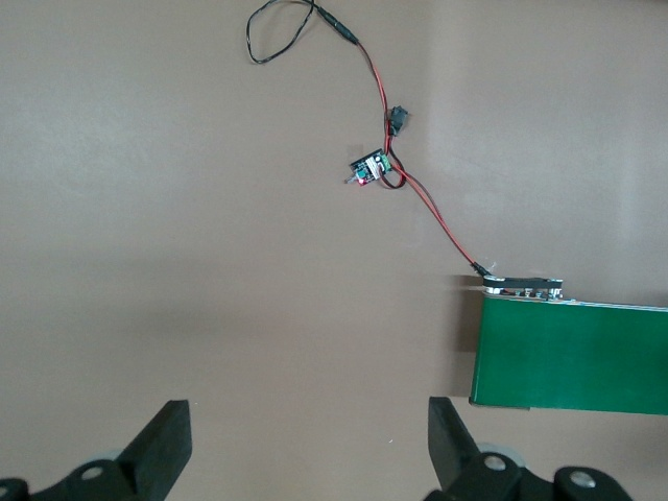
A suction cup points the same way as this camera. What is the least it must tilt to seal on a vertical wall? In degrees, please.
Around 83 degrees
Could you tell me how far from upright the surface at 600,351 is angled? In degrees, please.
Around 88 degrees
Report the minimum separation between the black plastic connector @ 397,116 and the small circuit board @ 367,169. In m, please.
Around 0.026 meters
